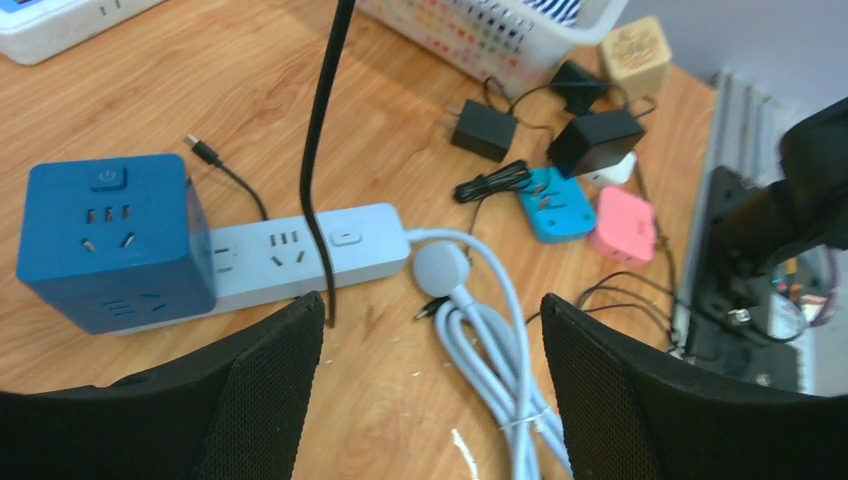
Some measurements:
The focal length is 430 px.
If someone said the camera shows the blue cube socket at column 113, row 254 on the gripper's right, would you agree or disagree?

disagree

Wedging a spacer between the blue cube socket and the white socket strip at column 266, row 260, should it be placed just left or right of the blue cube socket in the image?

right

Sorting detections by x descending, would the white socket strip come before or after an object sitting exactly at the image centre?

after

